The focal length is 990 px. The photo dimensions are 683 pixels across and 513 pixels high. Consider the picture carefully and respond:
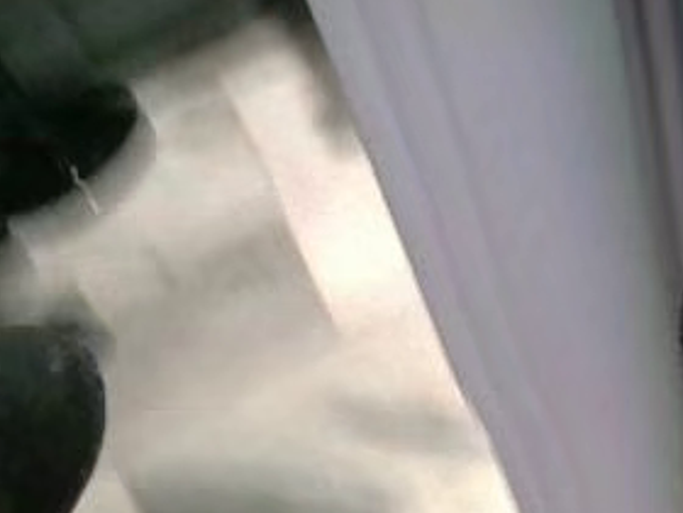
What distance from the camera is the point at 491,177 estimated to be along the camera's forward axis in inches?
10.12

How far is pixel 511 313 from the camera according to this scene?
0.310 meters

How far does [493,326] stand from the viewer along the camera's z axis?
12.78 inches

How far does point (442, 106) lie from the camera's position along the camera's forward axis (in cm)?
25.6

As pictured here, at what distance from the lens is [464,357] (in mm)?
349

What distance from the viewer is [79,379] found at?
9.5cm

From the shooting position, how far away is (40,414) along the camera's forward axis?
87 millimetres

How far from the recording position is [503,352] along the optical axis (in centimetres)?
33.1
